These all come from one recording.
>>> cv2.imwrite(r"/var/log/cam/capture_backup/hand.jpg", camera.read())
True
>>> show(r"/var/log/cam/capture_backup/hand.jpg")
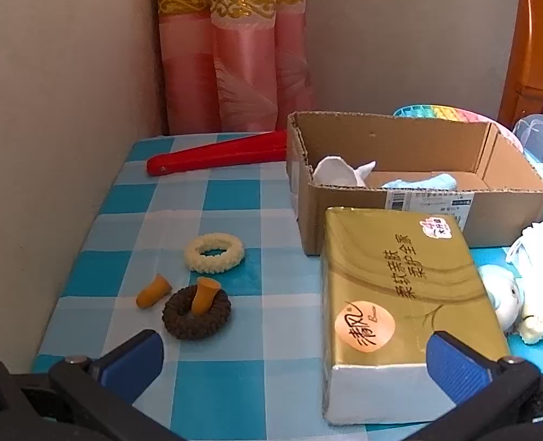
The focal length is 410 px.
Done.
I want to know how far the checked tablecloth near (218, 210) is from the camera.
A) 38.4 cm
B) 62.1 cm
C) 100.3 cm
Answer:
A
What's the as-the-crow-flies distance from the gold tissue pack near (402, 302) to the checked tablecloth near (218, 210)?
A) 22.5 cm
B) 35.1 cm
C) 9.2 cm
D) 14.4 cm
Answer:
A
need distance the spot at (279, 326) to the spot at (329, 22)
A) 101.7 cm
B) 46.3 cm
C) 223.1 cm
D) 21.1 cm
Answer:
A
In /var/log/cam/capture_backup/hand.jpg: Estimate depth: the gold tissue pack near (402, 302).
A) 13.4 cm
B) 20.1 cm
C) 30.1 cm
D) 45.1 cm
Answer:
B
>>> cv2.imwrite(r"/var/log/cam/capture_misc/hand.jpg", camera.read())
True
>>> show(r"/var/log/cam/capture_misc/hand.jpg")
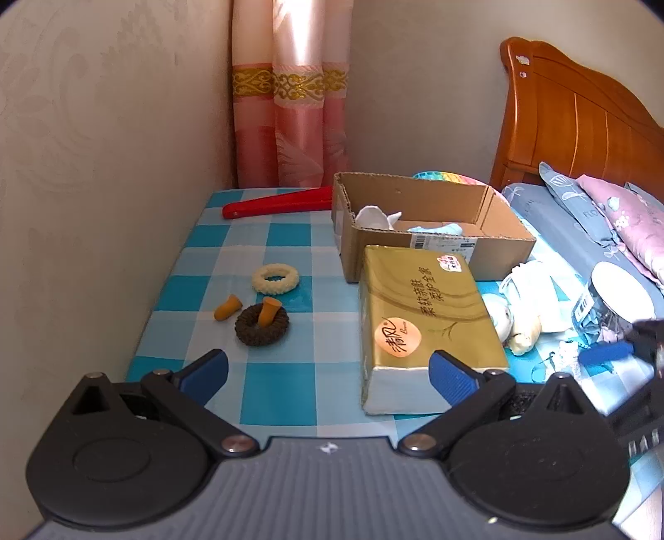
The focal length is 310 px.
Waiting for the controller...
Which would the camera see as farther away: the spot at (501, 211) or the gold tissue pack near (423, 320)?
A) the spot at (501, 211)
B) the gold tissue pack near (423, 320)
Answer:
A
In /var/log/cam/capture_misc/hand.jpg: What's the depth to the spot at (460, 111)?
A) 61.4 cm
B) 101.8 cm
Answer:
B
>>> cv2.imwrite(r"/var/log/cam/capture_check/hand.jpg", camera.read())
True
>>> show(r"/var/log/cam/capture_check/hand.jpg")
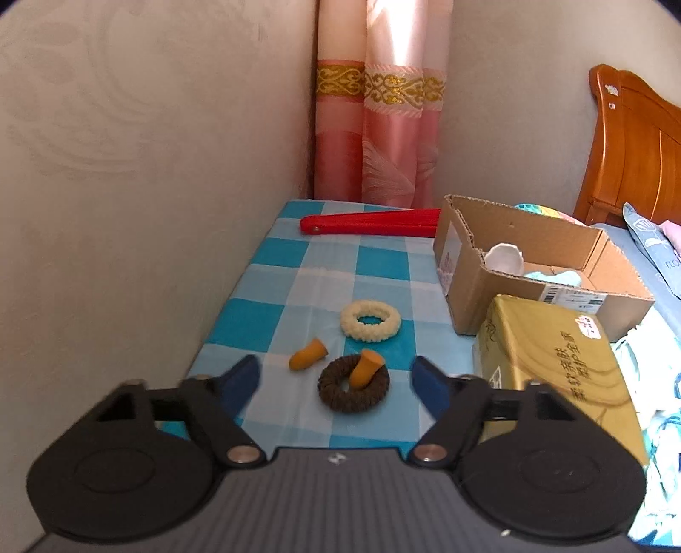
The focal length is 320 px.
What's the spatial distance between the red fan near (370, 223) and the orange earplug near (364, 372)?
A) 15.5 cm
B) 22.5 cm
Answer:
B
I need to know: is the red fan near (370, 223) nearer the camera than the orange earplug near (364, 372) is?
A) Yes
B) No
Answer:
B
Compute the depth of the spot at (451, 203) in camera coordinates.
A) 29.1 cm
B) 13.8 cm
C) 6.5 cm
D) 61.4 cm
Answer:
A
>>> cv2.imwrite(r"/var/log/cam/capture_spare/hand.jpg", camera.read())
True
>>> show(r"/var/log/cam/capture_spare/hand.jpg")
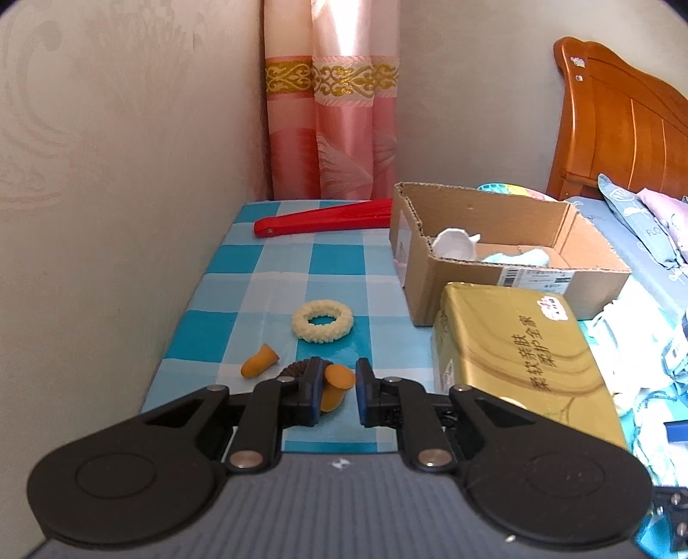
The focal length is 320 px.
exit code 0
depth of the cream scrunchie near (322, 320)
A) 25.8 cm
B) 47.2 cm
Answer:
A
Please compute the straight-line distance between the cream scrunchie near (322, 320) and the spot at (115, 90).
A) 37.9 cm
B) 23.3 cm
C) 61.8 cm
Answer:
B
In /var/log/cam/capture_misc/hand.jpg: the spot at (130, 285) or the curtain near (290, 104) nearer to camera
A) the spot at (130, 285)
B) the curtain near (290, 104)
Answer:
A
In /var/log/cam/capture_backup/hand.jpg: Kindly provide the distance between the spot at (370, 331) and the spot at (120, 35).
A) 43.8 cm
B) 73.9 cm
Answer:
A
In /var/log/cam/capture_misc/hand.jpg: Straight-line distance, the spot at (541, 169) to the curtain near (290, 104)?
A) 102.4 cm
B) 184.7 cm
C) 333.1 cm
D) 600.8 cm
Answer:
A
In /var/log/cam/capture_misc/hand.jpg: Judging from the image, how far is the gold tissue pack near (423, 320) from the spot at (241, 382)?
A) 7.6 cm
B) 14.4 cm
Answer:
B
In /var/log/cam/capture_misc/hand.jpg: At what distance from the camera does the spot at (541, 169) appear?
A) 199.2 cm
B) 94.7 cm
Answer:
B
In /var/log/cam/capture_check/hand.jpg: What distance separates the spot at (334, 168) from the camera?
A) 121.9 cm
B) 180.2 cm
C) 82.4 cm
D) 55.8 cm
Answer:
D
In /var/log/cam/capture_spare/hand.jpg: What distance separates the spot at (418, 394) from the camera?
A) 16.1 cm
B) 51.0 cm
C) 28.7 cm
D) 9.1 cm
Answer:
D
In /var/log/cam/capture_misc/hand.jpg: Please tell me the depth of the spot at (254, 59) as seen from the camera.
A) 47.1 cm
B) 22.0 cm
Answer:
A
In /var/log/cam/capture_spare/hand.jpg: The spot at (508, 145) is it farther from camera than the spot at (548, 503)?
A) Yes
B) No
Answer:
A
